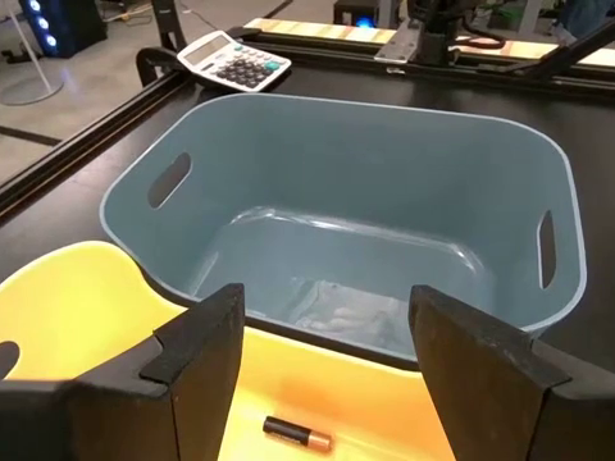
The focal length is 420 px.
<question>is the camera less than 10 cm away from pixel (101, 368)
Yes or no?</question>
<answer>Yes</answer>
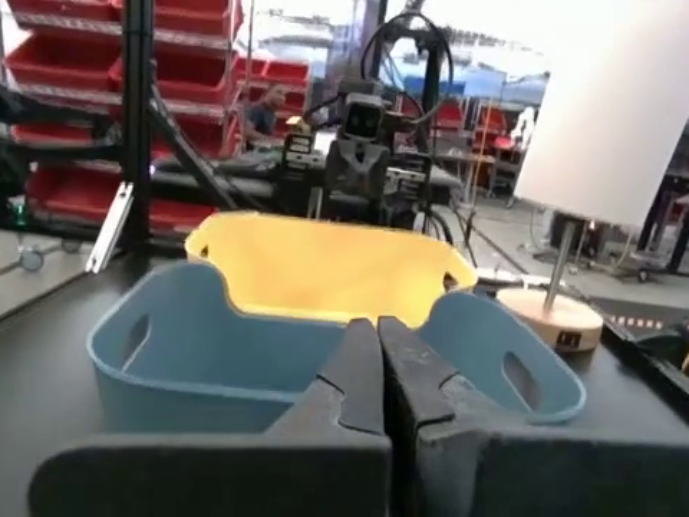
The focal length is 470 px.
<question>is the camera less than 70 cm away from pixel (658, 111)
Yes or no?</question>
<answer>Yes</answer>
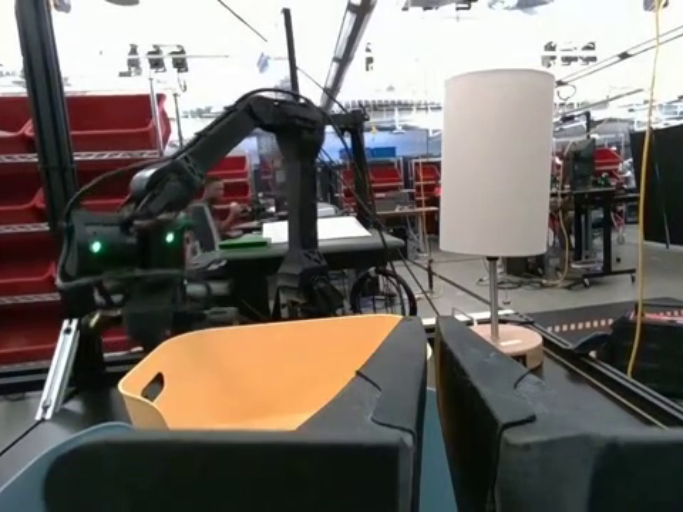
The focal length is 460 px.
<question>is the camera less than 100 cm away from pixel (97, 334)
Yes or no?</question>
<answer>Yes</answer>
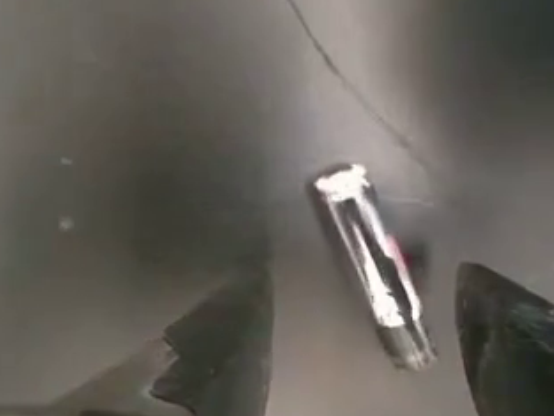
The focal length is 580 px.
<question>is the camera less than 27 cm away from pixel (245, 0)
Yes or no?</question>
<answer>Yes</answer>
